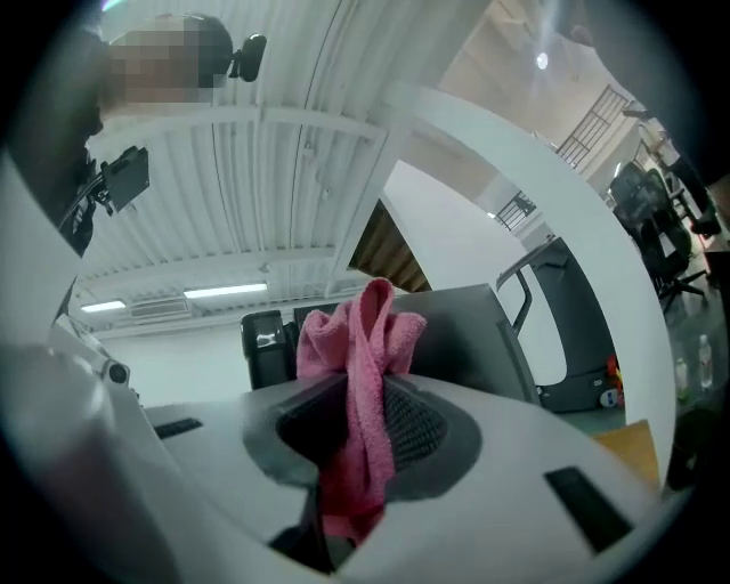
(1) How far back from the lens is the pink cloth at (364, 378)? A rough figure will do. Say it as you would aloud.
Solution: Ten centimetres.
(2) Depth of the surface at (236, 194) from the viewer? A rough figure will do. Say it as you would aloud.
Solution: One hundred forty-two centimetres.
(3) Nearer to camera: the surface at (355, 361), or the surface at (495, 162)?
Solution: The surface at (355, 361).
